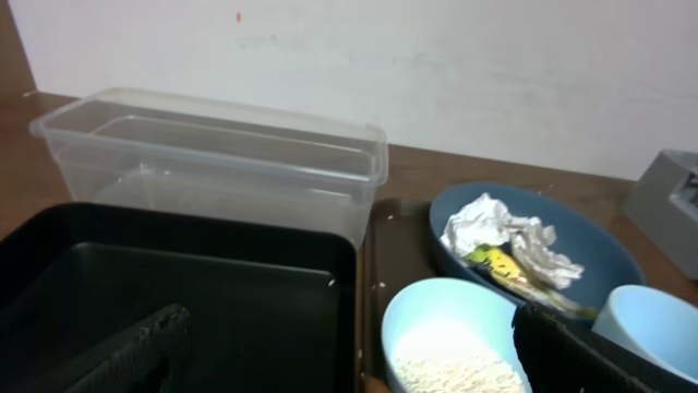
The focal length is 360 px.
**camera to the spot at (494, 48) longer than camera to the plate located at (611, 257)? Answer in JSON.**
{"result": true}

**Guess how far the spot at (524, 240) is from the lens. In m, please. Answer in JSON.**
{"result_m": 0.371}

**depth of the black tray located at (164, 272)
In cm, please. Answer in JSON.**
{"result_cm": 31.3}

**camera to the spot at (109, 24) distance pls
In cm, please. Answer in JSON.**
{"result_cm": 55.1}

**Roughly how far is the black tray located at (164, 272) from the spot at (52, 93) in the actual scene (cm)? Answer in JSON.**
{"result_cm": 52.9}

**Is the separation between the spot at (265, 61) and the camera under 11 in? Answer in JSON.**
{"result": false}

